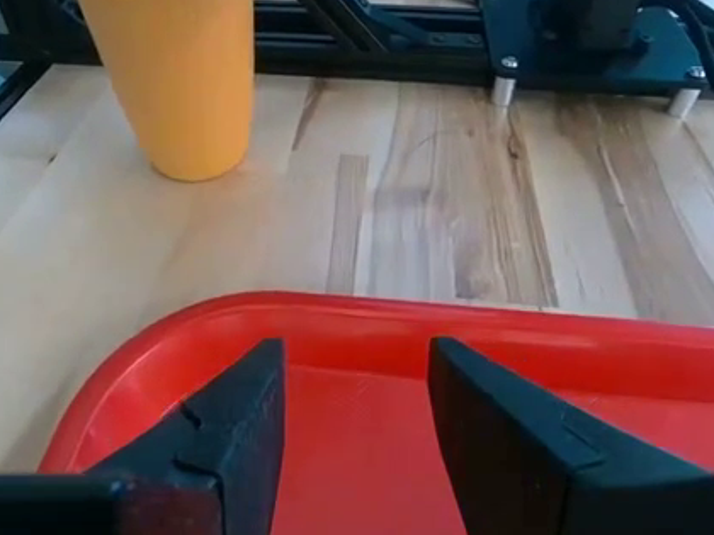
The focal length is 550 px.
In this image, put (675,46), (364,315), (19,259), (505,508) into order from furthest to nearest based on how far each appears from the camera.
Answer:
(675,46) > (19,259) > (364,315) > (505,508)

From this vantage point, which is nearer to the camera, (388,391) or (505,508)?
(505,508)

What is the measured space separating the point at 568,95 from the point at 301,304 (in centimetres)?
24.8

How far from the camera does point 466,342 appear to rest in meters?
0.207

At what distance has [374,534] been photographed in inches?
6.83

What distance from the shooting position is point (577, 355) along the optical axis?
20.8 cm

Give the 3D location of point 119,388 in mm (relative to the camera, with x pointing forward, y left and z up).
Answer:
(180, 80, -41)

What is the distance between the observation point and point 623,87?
1.114ft

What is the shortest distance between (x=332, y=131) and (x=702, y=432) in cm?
22.8

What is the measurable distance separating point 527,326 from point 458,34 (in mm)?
234

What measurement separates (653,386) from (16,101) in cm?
37.9

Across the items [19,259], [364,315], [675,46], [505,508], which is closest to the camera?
[505,508]

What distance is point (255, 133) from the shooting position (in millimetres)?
320

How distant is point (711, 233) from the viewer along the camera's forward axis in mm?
277

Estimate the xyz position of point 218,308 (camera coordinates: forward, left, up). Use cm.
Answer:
(20.4, 5.2, -1.5)

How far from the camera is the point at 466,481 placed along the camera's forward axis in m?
0.089

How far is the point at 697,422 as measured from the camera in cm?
20.6

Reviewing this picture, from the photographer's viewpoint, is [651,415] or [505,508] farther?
[651,415]

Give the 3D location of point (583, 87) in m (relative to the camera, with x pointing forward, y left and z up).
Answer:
(0.343, -0.135, 0.108)

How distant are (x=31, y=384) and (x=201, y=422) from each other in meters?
0.172

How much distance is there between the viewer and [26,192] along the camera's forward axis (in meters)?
0.276

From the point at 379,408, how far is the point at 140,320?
0.346 ft
